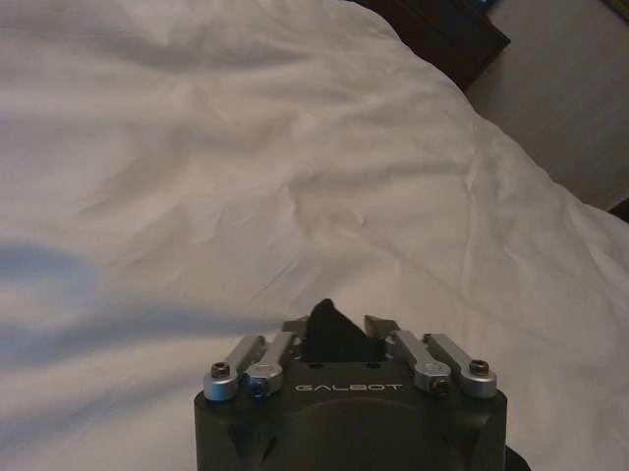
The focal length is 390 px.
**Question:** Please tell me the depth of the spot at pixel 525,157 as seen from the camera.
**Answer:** 1.122 m

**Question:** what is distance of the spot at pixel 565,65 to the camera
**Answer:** 2.671 m

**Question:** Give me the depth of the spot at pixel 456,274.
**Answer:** 0.352 m

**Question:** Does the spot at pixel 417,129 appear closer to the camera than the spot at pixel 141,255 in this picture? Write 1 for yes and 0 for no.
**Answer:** 0

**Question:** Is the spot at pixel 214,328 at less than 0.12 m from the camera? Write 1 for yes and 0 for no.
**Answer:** 0

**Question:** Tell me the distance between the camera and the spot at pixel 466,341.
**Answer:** 0.277 m

